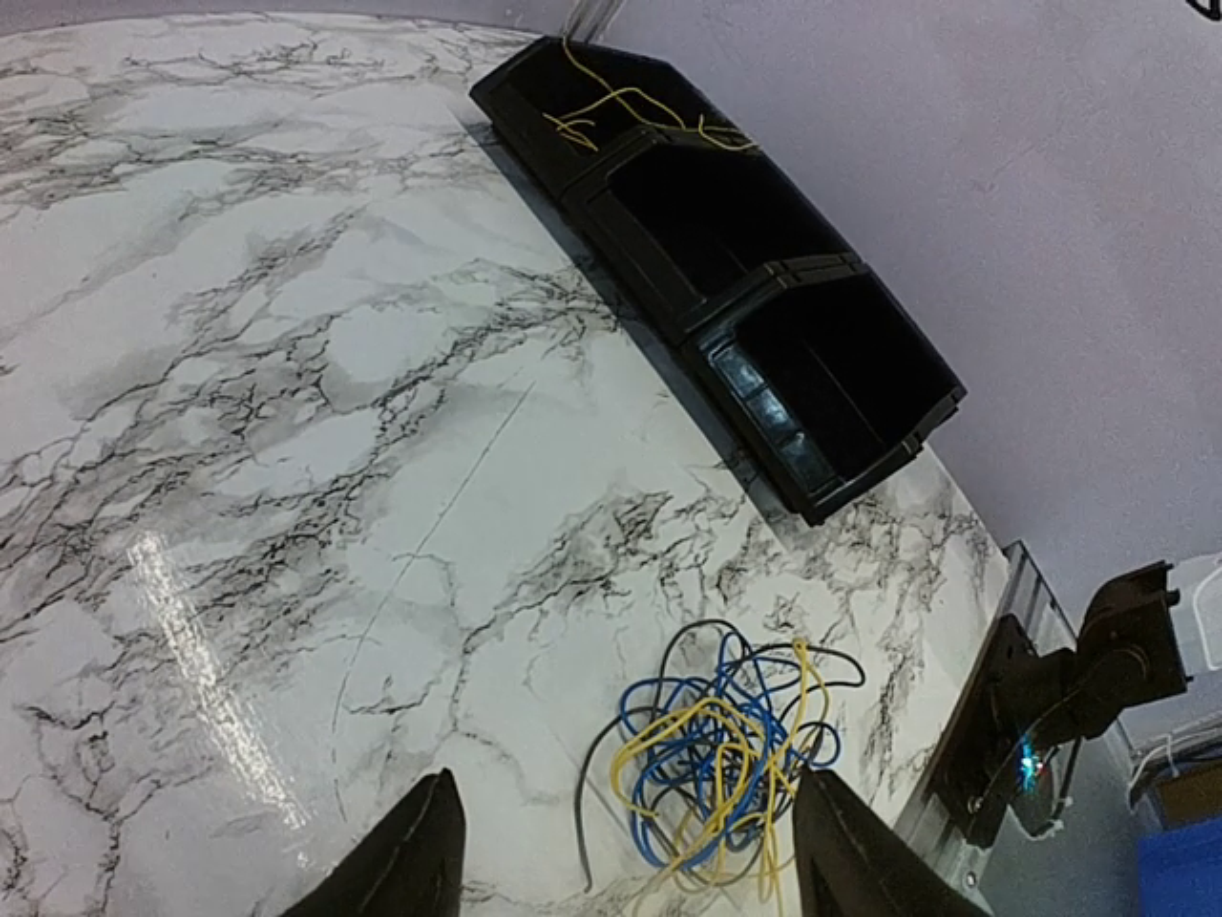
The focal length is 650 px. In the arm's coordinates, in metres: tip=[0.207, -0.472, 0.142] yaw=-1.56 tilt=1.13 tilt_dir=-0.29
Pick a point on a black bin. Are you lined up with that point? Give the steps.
Black bin: pixel (764, 404)
Where the gripper would land if it went straight down: (425, 830)
Error right in the image ≈ 0.139 m
Error up in the image ≈ 0.211 m
Image right, in the arm's axes = (cos(yaw), sin(yaw)) = (cos(-1.56), sin(-1.56)) = (0.011, -1.000)
Image up, in the arm's axes = (-sin(yaw), cos(yaw)) = (1.000, 0.011)
Move = error right · image right + error up · image up = 0.139 · (0.011, -1.000) + 0.211 · (1.000, 0.011) = (0.213, -0.137) m
New position = tip + move = (0.207, -0.472) + (0.213, -0.137) = (0.420, -0.609) m
Length of the move = √(0.213² + (-0.137)²) = 0.253 m
Lined up (within 0.02 m)? 0.253 ≥ 0.02, so no
